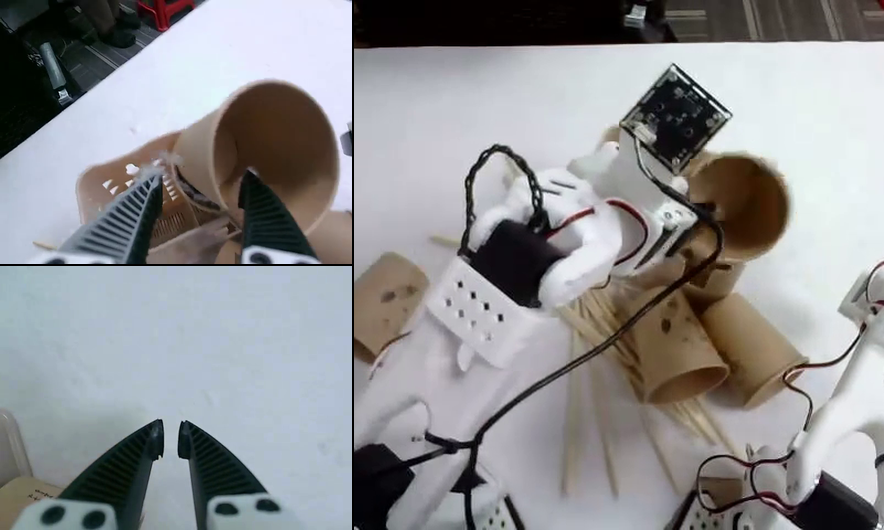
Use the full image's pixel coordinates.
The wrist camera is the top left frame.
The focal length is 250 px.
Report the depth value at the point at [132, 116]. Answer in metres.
approx. 0.352 metres
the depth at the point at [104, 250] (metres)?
approx. 0.084 metres
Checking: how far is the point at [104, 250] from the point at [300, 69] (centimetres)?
approx. 35.4 centimetres
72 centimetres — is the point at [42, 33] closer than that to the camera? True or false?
false
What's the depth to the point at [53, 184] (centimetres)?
approx. 32.4 centimetres
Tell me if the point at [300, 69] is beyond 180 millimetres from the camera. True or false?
true
